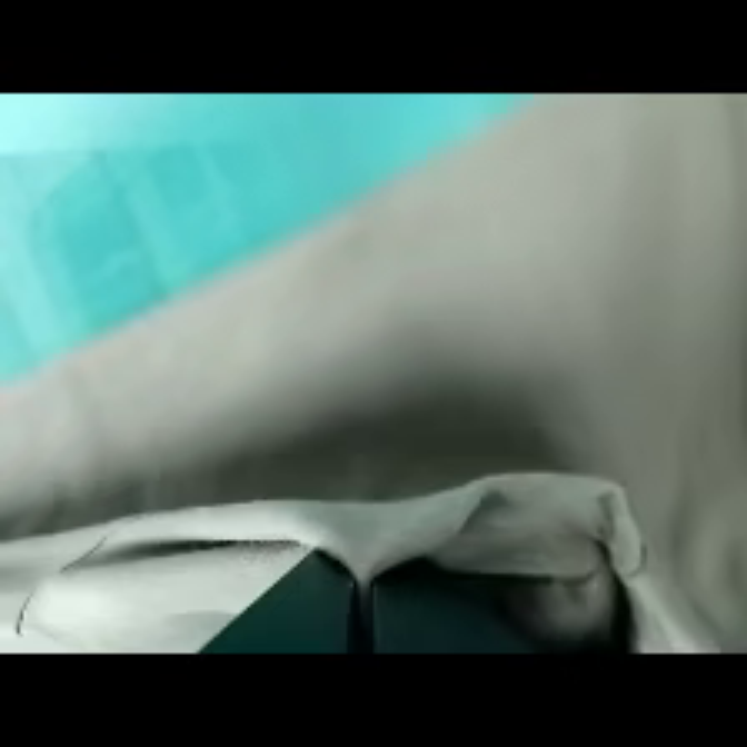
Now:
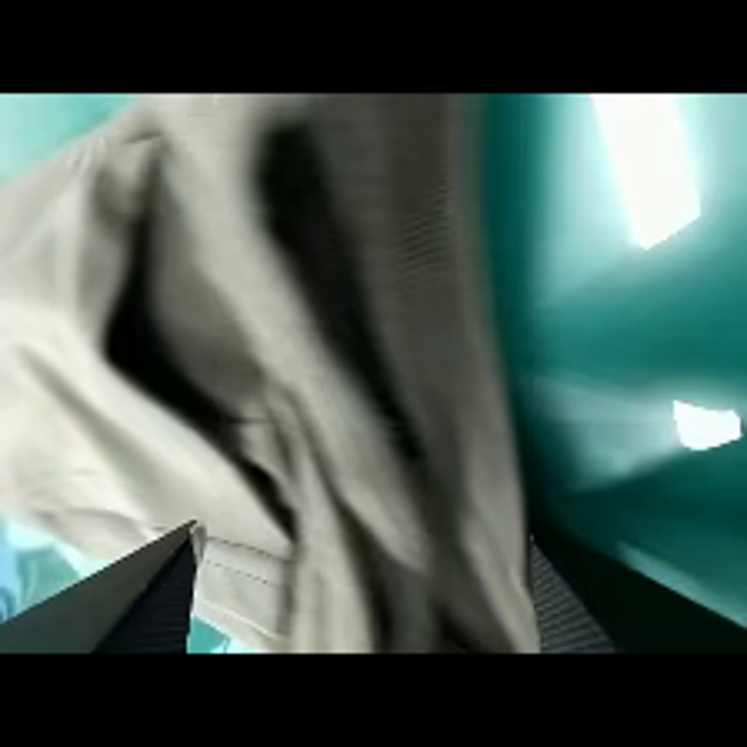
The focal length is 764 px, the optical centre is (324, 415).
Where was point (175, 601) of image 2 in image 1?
on the gripper
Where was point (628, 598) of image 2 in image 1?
on the gripper
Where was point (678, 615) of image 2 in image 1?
on the gripper
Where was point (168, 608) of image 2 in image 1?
on the gripper
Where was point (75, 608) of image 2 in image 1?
on the gripper
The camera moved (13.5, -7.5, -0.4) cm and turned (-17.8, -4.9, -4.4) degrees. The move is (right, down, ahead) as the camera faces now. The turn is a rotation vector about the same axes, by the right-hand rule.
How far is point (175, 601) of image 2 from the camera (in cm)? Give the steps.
In image 1: it moves with the camera, so can't triangulate
Estimated depth ≈ 17.5 cm
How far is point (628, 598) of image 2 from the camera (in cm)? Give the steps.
In image 1: it moves with the camera, so can't triangulate
Estimated depth ≈ 14.4 cm
